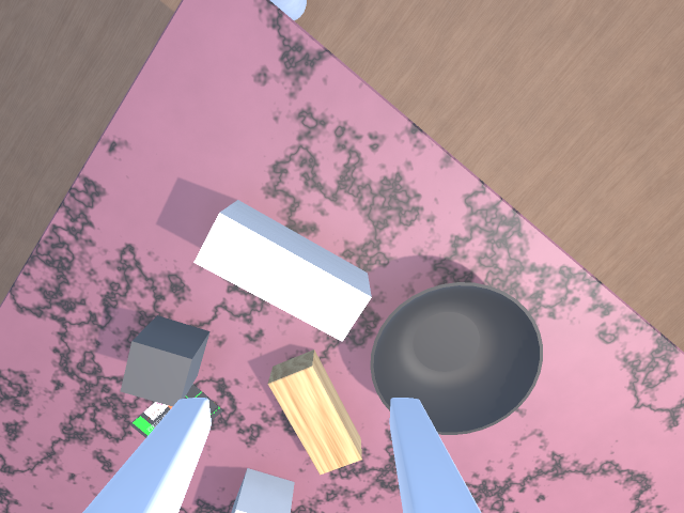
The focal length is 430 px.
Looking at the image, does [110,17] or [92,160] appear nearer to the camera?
[92,160]

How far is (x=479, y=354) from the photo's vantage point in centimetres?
42.0

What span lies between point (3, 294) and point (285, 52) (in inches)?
49.30

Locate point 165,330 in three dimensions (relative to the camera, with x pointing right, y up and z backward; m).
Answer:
(-0.163, -0.068, -0.394)

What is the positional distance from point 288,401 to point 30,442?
29.3 cm

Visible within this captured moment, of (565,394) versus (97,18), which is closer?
(565,394)

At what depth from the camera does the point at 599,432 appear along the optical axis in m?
0.45

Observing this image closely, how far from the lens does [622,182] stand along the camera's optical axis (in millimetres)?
1092

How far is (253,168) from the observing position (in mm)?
373

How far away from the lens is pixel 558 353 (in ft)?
1.39

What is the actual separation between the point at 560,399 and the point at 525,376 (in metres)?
0.08

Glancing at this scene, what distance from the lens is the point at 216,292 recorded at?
0.41 metres

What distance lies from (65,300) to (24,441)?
17.9cm

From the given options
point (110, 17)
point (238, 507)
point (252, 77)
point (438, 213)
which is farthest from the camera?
point (110, 17)

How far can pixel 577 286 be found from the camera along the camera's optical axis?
40.4cm

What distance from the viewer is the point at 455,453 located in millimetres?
460

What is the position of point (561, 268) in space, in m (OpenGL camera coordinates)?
(0.205, -0.011, -0.399)
